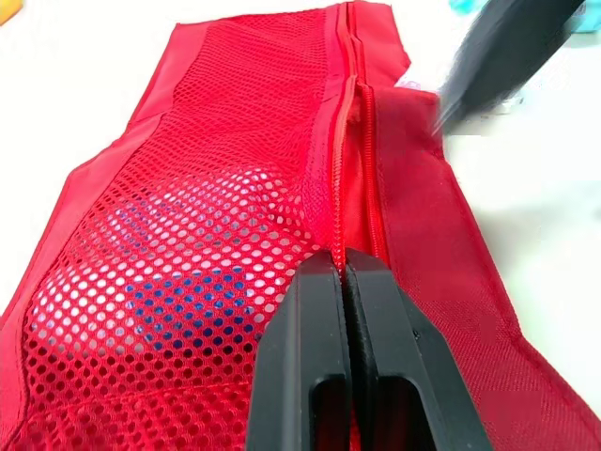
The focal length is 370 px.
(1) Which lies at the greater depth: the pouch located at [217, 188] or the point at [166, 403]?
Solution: pouch located at [217, 188]
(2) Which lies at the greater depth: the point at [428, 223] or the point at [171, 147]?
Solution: point at [171, 147]
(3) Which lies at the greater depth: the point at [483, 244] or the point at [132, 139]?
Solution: point at [132, 139]
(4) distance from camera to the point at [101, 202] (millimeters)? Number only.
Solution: 152
